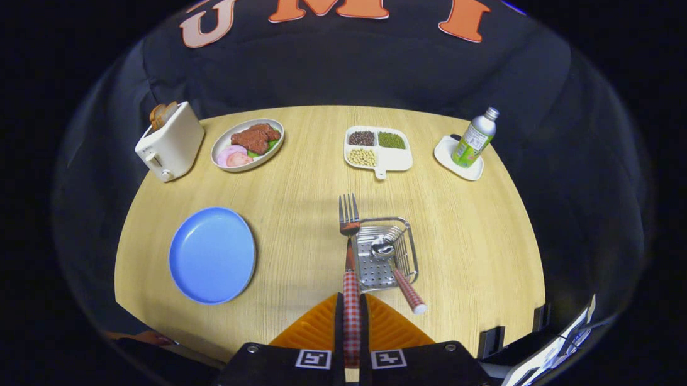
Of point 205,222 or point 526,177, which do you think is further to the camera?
point 526,177

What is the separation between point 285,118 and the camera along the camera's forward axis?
1.888 ft

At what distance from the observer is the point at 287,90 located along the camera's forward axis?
62.3 centimetres

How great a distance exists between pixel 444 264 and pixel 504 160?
709 millimetres

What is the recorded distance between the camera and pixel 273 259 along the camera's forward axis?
0.322 meters

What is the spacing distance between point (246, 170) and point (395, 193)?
340mm

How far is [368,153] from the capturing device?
0.448 m

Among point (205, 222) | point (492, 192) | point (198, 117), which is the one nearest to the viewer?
point (205, 222)

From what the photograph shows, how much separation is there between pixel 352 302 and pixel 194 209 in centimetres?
43.6

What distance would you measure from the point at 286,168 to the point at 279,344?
16.40 inches

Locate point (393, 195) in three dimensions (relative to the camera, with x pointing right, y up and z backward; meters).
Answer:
(0.099, -0.004, -0.401)

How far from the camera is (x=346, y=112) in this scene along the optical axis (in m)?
0.590

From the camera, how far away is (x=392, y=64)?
0.510m

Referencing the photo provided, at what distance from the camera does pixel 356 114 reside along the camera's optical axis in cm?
58.4

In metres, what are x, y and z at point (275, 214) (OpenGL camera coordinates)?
(-0.130, -0.044, -0.376)

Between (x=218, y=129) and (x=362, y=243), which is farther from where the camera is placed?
(x=218, y=129)

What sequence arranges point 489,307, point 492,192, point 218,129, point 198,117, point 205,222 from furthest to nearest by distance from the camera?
point 198,117 > point 218,129 > point 492,192 > point 205,222 > point 489,307

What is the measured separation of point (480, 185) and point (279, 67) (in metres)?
0.721

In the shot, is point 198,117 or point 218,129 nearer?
point 218,129

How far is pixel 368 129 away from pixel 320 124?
0.138m

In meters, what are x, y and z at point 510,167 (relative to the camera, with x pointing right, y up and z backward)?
(0.702, 0.148, -0.658)

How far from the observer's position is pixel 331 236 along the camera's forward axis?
34.8cm

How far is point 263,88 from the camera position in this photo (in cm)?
61.1
